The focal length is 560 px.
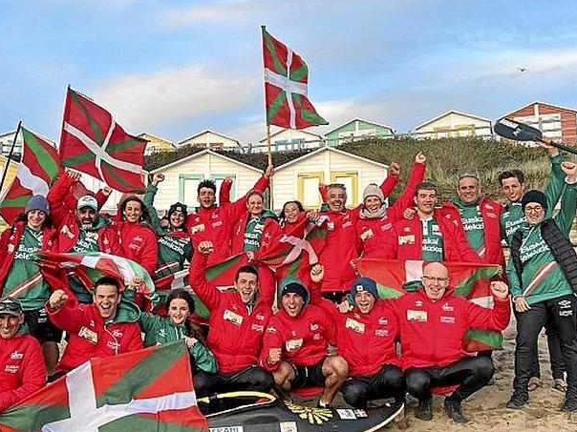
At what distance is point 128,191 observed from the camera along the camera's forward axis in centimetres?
773

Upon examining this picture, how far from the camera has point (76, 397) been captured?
4.34 meters

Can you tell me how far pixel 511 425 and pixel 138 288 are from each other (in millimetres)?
3614

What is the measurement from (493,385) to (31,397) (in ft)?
15.4

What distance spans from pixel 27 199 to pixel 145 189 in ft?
5.61

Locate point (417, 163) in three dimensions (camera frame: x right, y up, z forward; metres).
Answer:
(1.50, 0.61, 6.72)

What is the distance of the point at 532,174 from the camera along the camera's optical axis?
2544 centimetres

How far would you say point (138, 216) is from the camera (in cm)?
611

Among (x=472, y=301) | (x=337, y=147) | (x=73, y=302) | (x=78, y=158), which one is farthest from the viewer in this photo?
(x=337, y=147)

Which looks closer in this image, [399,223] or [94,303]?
[94,303]

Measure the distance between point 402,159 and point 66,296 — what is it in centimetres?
2871

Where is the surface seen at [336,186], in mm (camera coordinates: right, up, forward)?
(576, 358, 6887)

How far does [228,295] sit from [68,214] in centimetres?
199

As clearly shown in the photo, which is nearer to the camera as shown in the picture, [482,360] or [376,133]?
[482,360]

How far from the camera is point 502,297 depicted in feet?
17.2

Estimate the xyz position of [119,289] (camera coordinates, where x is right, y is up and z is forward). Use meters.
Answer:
(-1.56, -0.68, 5.12)

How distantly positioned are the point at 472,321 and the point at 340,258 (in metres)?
1.80

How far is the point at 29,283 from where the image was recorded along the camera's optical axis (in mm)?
5190

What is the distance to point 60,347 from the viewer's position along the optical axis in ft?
25.5

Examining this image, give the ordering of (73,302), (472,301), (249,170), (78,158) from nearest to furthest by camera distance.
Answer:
1. (73,302)
2. (472,301)
3. (78,158)
4. (249,170)

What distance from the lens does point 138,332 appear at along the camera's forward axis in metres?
5.02

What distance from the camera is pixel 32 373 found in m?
4.34

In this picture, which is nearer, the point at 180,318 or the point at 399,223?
the point at 180,318
